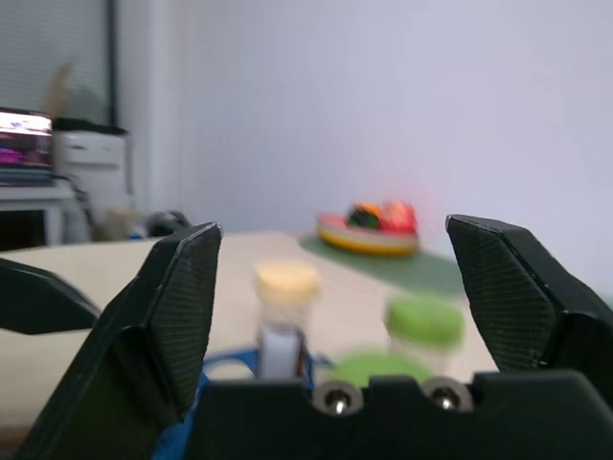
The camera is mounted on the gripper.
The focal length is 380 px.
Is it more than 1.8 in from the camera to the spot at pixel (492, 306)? yes
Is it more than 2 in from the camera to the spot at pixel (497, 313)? yes
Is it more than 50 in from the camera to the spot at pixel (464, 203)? no
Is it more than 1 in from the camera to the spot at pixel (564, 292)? yes
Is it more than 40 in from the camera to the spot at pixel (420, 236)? no
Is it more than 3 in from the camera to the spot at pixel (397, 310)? yes
